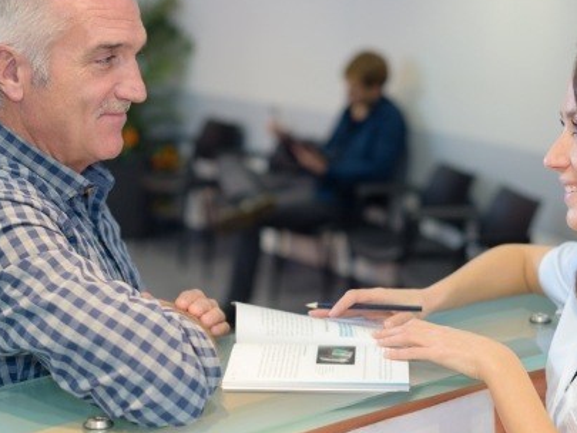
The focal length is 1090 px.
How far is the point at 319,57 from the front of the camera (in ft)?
21.9

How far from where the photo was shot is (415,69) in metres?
6.05

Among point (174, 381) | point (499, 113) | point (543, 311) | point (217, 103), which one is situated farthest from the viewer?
point (217, 103)

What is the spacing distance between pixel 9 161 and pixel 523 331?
960 mm

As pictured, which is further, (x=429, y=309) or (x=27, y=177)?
(x=429, y=309)

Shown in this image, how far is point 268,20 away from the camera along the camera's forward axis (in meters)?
7.06

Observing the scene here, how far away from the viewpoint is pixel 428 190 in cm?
577

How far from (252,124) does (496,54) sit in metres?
2.32

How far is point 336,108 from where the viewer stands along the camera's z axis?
662cm

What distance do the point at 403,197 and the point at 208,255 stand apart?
5.12 ft

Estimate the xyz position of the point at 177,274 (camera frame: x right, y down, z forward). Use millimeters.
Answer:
(-689, 358, 6807)

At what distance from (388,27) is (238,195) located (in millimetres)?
1396

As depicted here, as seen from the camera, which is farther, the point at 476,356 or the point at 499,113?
the point at 499,113

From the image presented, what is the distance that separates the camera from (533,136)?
5.35 metres

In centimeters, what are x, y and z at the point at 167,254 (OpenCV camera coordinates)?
(-79, 25, 718)

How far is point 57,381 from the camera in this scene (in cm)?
155

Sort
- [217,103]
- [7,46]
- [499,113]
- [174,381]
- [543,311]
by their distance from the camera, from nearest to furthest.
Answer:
[174,381]
[7,46]
[543,311]
[499,113]
[217,103]

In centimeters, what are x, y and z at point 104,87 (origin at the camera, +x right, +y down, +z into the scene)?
(-31, -22, 185)

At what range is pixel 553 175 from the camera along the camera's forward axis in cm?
523

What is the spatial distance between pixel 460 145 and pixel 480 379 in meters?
4.25

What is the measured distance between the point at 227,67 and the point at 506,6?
2.61 meters

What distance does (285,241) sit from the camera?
6983 millimetres

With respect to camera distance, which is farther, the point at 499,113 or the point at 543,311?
the point at 499,113
